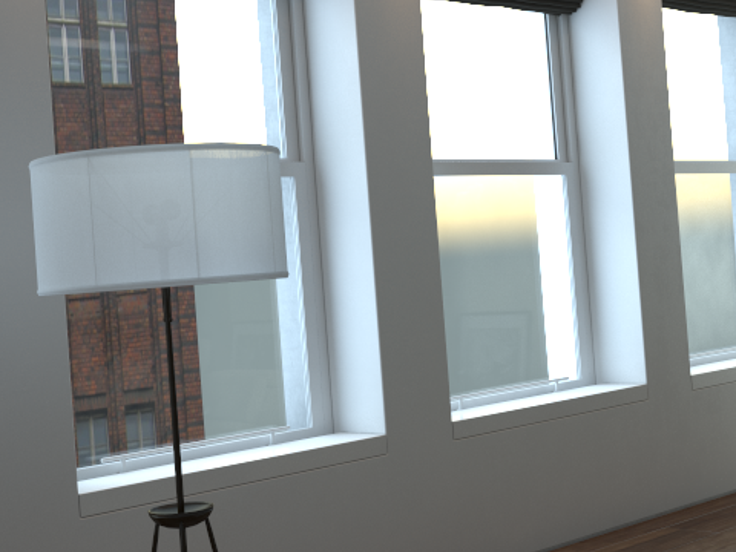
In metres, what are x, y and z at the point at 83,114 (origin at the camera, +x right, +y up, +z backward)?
(-1.08, 0.61, -5.17)

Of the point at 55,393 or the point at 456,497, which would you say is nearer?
the point at 55,393

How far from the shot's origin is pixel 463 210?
257 inches

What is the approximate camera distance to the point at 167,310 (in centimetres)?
387

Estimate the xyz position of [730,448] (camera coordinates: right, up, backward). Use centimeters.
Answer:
(198, -94, -740)

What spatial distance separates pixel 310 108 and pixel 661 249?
2.21 m

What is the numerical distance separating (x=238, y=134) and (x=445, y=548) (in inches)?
77.6

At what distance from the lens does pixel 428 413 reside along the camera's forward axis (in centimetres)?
583

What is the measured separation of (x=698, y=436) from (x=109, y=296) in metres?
3.48

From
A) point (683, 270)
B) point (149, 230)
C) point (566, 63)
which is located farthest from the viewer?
point (683, 270)

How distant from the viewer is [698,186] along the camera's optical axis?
7.90 m

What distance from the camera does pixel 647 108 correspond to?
23.1 feet

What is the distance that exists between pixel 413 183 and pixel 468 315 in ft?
3.10

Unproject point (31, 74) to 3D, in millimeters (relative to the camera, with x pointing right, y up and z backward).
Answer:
(-1135, 682, -4619)

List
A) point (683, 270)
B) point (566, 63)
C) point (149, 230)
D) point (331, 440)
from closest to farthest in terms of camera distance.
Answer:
point (149, 230)
point (331, 440)
point (566, 63)
point (683, 270)

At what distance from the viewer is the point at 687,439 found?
712cm

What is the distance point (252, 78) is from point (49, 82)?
123 cm

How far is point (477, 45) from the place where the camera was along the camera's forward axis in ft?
22.0

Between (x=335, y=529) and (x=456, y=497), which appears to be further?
(x=456, y=497)

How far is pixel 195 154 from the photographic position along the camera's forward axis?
140 inches

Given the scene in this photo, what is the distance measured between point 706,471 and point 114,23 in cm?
395

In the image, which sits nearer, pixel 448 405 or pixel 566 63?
pixel 448 405

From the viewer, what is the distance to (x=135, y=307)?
5252mm
